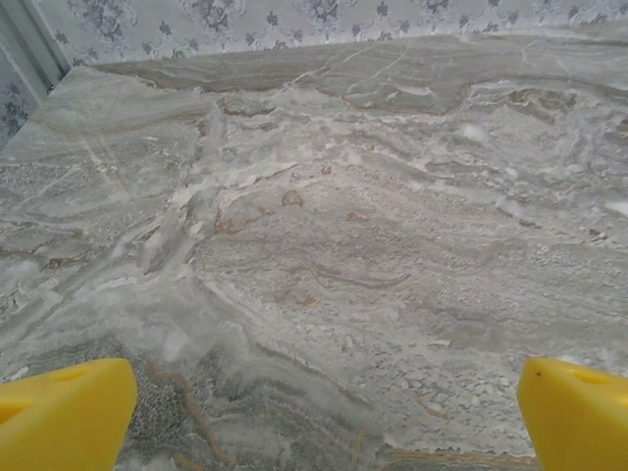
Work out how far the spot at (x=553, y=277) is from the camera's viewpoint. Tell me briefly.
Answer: Around 7.6 inches.
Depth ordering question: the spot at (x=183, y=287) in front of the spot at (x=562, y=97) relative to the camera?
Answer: Yes
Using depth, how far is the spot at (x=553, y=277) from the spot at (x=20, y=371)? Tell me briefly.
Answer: About 10.4 inches, straight-line.
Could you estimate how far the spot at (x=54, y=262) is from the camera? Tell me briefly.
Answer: Depth: 8.8 inches.
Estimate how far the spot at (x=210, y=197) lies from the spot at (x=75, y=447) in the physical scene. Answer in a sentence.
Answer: It's about 7.5 inches.
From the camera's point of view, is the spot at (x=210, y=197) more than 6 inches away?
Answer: Yes
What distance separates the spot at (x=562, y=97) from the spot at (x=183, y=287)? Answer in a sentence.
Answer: My estimate is 12.2 inches.
